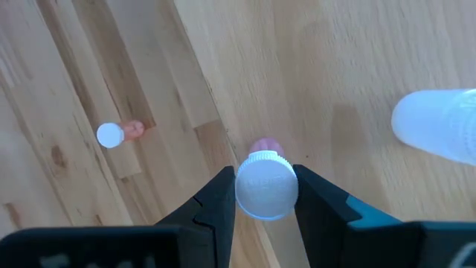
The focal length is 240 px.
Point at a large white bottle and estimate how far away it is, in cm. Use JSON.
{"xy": [439, 122], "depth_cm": 11.1}
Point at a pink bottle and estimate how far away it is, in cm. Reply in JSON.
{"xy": [265, 184], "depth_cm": 9.5}
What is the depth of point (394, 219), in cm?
6.1
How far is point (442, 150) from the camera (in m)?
0.115
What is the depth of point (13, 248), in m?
0.035
